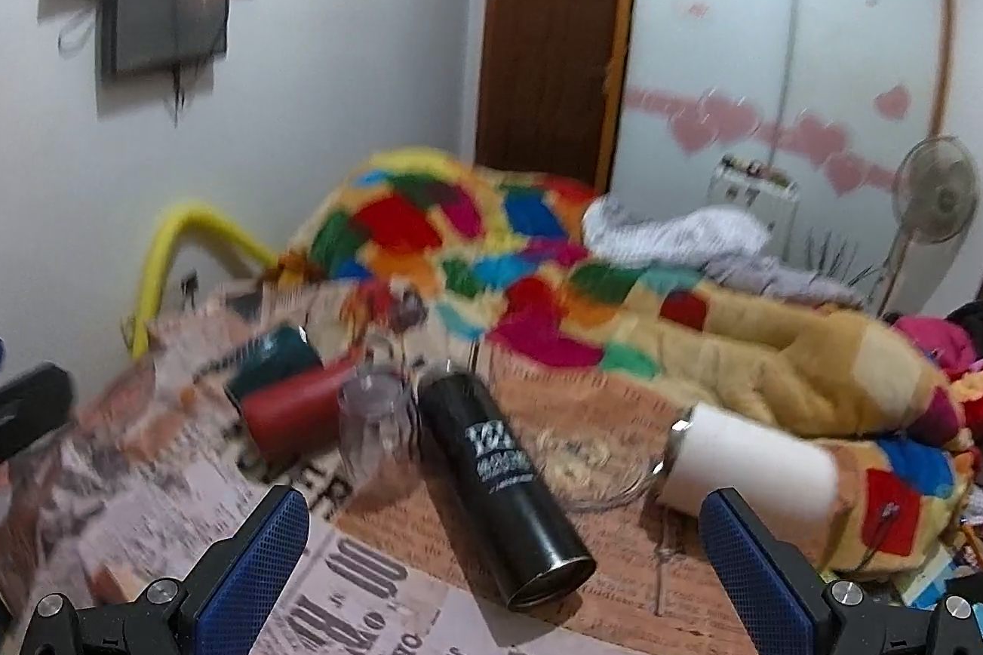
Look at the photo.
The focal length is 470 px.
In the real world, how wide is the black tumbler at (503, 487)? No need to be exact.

56 mm.

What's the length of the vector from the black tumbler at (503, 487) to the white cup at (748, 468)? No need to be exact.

173 mm.

